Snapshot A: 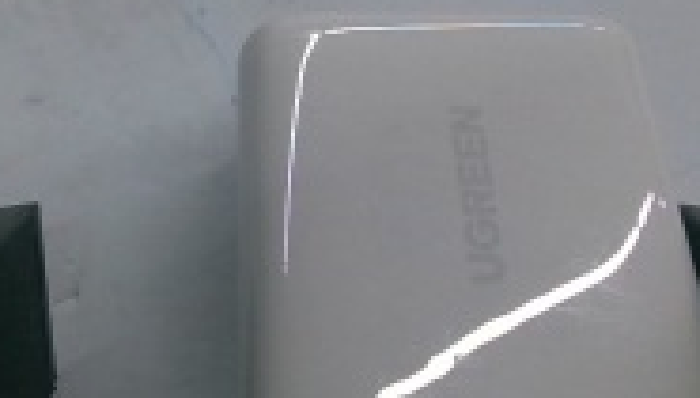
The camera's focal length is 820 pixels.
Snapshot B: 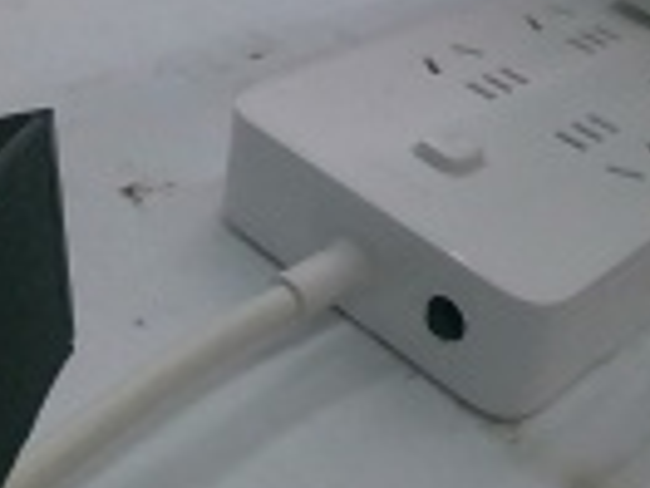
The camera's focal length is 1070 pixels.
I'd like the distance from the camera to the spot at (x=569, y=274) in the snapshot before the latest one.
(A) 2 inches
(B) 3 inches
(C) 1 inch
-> B
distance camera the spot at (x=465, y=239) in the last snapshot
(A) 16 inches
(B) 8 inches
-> B
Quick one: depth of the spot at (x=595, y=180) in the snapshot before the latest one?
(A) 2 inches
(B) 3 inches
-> B
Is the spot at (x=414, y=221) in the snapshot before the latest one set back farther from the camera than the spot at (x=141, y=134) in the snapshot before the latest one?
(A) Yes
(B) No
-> B
